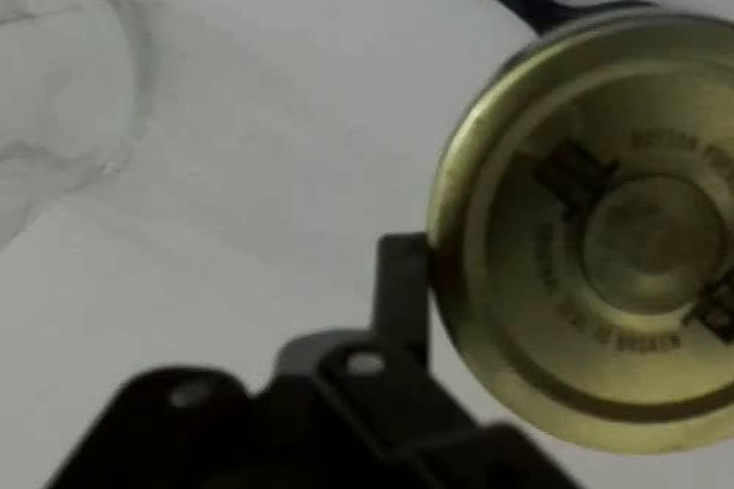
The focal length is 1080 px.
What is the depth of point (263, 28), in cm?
38.3
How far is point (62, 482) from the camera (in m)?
0.100
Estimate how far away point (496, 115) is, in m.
0.154
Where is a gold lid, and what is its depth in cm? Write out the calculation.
Location: (651, 232)
Edges: (653, 12), (653, 451)
Size in pixels = 451 - 12 = 439 px
True size ~ 6.5 cm
Depth = focal length * true size / size in pixels = 1080 * 6.5 / 439 = 16.0 cm
